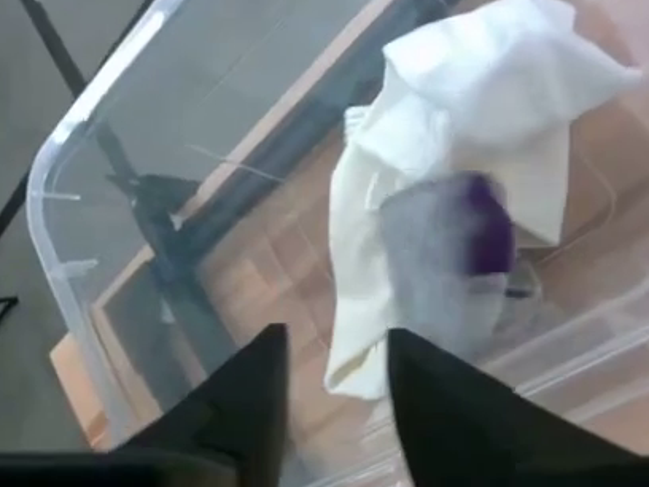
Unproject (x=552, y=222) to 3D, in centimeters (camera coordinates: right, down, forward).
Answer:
(10.5, -1.0, 24.5)

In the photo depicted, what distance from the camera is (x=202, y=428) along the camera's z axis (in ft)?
0.204

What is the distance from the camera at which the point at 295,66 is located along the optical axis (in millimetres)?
283

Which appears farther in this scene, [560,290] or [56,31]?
[56,31]

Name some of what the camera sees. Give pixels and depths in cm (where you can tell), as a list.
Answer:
- white cloth (462, 142): 22.5 cm
- clear plastic bin (80, 206)

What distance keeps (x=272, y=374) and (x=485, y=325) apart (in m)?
0.150

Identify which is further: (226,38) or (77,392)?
(77,392)

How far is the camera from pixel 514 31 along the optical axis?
0.663ft

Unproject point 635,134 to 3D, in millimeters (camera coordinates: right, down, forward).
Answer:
(146, -51, 252)

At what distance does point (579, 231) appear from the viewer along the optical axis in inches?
10.30

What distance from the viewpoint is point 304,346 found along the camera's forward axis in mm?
333

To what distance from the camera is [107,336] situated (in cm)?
22.5

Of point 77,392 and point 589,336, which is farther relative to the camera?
point 77,392

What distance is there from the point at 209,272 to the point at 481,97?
0.224 meters

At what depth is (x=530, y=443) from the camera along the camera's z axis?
0.061 metres

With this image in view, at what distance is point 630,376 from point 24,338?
2.110 m

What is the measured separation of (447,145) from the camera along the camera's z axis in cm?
22.8

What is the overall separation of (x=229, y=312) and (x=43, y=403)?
1.863 metres
